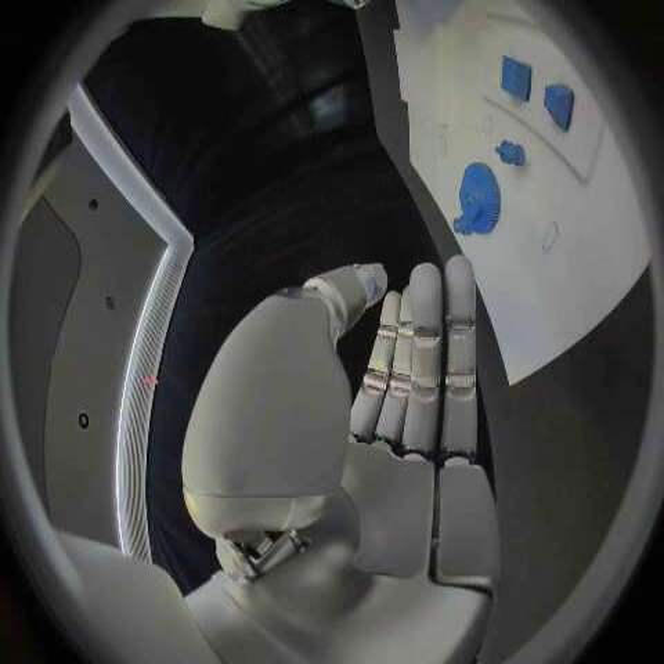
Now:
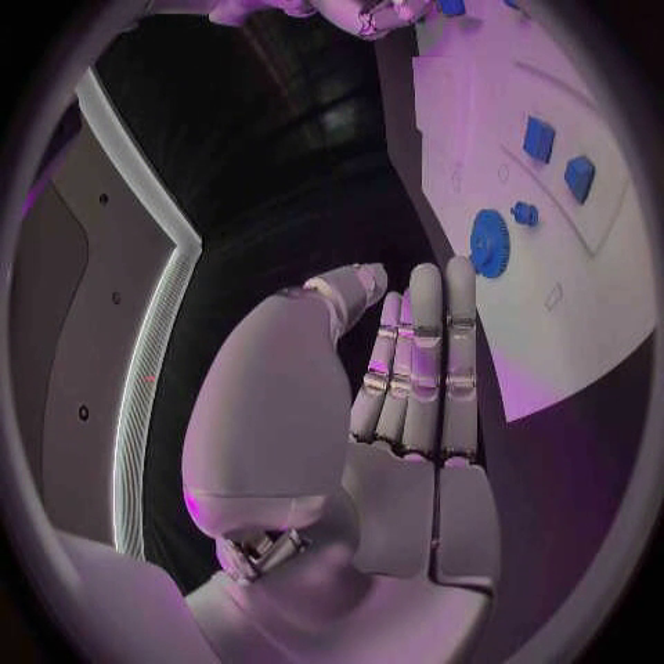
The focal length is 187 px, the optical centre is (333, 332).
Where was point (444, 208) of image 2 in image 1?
[433, 174]
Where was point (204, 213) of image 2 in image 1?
[194, 211]
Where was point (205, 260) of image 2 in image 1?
[197, 257]
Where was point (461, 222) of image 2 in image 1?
[450, 183]
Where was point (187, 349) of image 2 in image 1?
[183, 347]
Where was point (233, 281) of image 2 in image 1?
[226, 275]
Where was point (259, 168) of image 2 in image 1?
[248, 160]
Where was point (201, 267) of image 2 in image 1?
[193, 264]
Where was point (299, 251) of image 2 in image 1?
[291, 239]
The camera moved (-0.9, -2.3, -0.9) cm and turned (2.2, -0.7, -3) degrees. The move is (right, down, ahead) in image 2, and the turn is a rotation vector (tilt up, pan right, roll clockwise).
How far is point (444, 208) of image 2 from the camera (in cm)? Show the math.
Same point in image 1: (433, 174)
Lens distortion: too large to triangulate
Depth by eye ≈ 25.7 cm
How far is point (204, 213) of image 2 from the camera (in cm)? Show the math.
Same point in image 1: (194, 211)
Lens distortion: too large to triangulate
Depth by eye ≈ 131.4 cm
